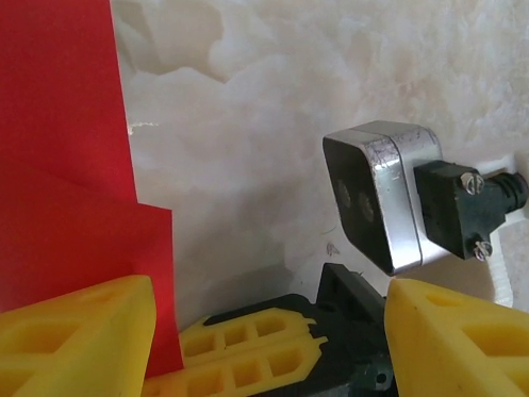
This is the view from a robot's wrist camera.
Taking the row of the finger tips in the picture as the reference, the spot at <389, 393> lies below it.
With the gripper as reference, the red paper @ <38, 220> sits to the left.
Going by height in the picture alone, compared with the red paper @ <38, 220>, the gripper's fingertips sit lower.
